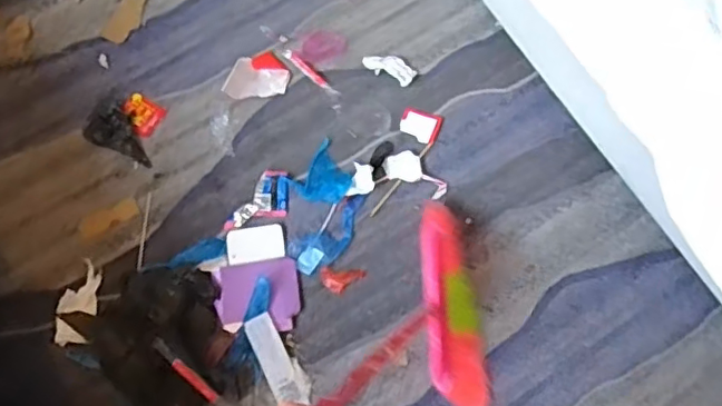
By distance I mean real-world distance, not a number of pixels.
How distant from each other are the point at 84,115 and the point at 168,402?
55.4 cm

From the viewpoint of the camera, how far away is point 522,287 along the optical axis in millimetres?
1176

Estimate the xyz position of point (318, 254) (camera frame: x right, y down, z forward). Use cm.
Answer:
(-7.5, 9.0, 118.5)

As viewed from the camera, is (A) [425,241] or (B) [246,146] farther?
(B) [246,146]

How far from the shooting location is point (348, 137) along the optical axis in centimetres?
123.0

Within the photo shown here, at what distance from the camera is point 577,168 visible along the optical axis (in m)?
1.225

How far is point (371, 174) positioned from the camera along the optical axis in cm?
121.1

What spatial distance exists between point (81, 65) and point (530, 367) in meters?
1.004

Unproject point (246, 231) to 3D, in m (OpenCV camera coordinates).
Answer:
(-0.202, 0.051, 1.198)

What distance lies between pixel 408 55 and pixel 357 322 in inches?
20.69

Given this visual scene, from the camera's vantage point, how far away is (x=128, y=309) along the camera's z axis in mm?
1171

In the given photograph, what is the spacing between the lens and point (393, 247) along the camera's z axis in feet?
3.879

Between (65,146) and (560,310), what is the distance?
3.127ft

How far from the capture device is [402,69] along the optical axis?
1269 mm

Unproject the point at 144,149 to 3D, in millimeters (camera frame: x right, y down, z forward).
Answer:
(-399, -100, 1252)

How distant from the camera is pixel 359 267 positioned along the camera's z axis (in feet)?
3.880

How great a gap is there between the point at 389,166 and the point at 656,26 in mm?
535

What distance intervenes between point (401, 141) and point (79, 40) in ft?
2.144

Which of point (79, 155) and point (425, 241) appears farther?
point (79, 155)

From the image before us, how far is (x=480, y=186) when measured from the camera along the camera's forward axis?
121.9 cm

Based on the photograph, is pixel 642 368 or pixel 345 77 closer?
pixel 642 368
